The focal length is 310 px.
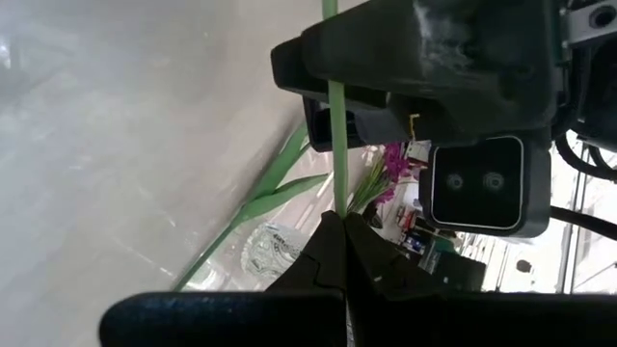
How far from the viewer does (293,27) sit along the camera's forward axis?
241 millimetres

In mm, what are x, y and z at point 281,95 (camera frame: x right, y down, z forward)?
(-25, -66, 260)

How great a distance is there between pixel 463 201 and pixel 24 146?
0.190m

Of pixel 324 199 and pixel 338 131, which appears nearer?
pixel 338 131

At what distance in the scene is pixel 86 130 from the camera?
13.4 centimetres

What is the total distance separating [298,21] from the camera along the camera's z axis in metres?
0.244

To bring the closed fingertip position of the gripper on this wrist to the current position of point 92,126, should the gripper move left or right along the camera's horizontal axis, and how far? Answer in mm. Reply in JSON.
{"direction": "left", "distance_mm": 107}

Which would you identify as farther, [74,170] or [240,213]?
[240,213]

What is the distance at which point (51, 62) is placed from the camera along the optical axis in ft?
0.378

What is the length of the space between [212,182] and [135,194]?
60mm

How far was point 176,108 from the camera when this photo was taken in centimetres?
17.2

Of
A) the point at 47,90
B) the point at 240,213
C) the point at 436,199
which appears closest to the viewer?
the point at 47,90

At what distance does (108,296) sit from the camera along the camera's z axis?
175 mm

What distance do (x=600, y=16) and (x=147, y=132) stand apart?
191 mm

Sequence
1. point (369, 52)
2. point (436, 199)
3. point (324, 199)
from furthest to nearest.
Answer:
point (324, 199) > point (436, 199) > point (369, 52)

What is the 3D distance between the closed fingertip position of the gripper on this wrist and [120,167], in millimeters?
117

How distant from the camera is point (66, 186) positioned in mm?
135

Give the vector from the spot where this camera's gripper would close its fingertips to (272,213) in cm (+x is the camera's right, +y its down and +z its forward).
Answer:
(-5.1, 2.1, 21.2)

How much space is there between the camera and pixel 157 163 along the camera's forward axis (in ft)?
0.571

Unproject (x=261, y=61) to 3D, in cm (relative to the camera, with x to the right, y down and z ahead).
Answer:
(-3.6, -8.1, 22.2)

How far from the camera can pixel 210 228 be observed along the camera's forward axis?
23.8 centimetres

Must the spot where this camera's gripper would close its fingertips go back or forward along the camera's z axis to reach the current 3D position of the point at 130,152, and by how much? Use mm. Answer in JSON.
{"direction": "forward", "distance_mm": 48}

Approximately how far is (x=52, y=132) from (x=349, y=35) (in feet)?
0.401

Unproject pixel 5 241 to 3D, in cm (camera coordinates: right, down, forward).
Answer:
(-12.1, 2.6, 12.2)

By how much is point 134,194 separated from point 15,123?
6.3cm

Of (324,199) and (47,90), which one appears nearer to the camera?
(47,90)
